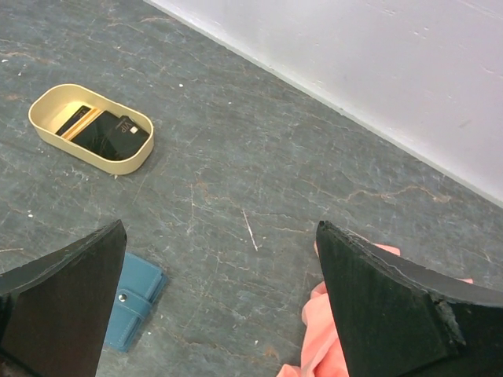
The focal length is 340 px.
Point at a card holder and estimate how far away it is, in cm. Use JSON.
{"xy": [143, 279], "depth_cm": 42.1}
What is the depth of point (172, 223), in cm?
49.4
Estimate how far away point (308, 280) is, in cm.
47.5
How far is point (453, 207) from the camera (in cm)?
56.9
